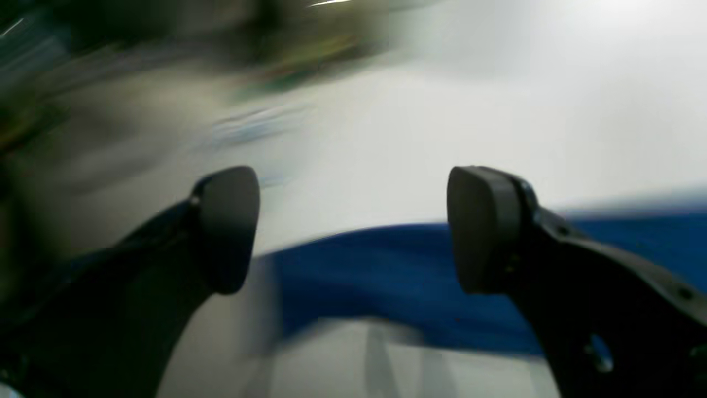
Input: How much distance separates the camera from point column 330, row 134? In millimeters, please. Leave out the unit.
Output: 361
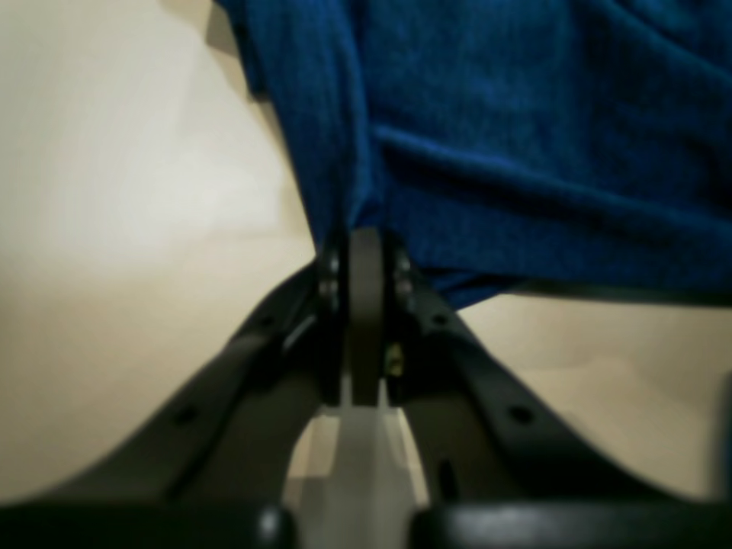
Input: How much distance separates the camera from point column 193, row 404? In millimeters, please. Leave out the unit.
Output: 63
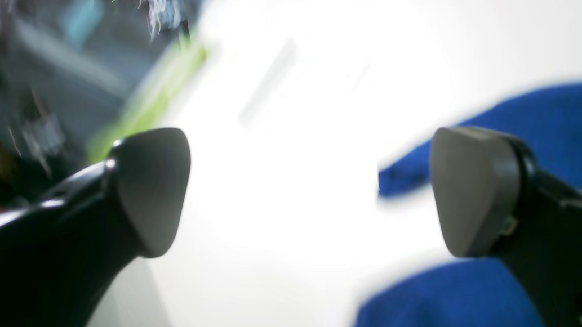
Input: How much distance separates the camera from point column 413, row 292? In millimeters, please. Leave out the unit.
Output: 274
